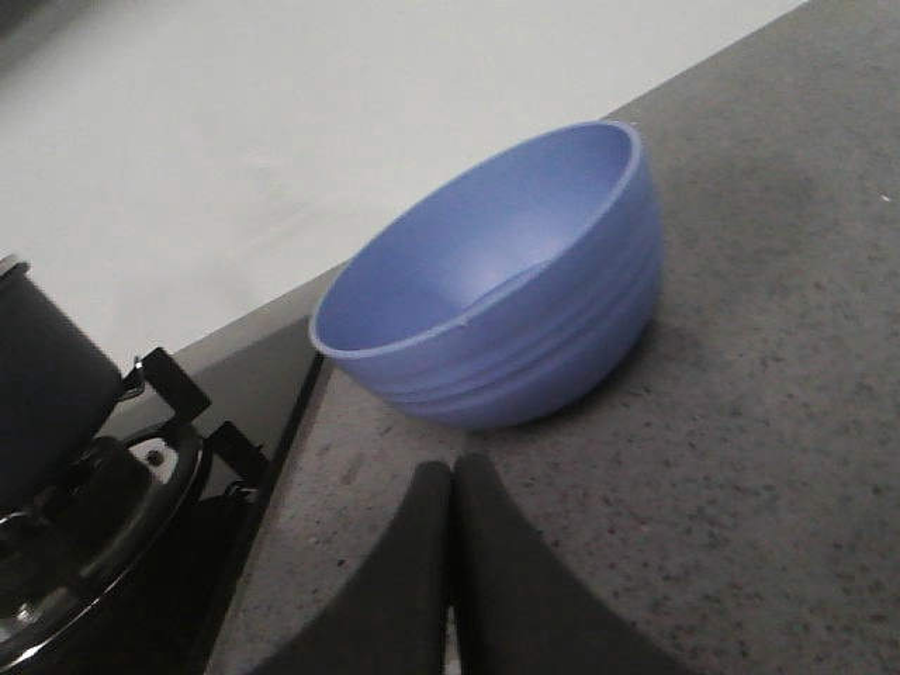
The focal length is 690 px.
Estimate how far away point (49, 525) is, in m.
0.337
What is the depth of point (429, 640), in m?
0.065
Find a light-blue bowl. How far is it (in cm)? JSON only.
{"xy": [499, 301], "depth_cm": 20.5}
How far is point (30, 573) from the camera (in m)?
0.341
